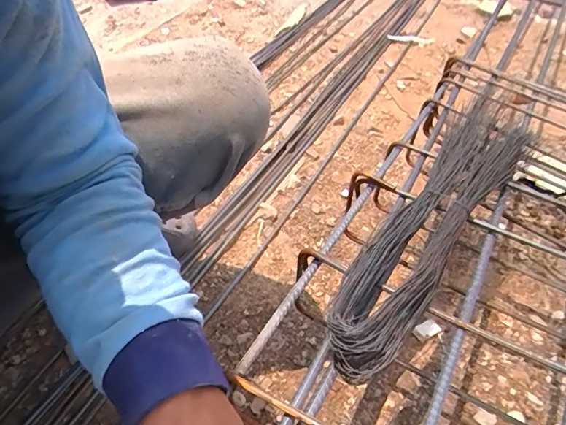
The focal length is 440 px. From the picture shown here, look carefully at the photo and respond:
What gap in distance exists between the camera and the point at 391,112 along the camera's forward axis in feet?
3.324

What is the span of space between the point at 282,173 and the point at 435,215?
289 mm

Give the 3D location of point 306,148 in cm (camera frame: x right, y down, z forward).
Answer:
(4.9, -13.1, 89.5)

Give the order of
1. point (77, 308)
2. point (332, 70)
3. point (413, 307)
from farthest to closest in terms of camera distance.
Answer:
1. point (332, 70)
2. point (413, 307)
3. point (77, 308)

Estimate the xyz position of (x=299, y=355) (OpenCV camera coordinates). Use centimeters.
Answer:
(2.2, 19.0, 57.8)

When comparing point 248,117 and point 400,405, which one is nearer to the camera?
point 248,117

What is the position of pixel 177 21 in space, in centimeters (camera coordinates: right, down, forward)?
(-30.3, -54.8, 125.0)

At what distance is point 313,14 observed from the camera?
4.480 ft

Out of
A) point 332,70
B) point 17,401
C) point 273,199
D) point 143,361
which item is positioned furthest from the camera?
point 332,70

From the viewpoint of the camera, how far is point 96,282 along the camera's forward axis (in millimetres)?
257

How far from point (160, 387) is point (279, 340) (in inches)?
14.97

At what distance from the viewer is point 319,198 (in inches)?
31.19

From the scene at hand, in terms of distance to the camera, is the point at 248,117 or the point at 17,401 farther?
the point at 17,401

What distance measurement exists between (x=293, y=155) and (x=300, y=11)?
0.682 m

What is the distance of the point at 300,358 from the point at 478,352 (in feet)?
0.797

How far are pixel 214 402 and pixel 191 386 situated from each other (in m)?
0.017

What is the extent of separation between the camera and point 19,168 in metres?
0.254

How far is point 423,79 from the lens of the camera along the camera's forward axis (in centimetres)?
114.2

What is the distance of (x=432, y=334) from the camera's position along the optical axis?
611mm

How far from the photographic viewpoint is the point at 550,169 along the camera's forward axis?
768 mm

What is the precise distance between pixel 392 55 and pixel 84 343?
1.184 metres

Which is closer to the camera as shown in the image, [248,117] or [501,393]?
[248,117]

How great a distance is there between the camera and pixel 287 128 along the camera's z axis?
945mm
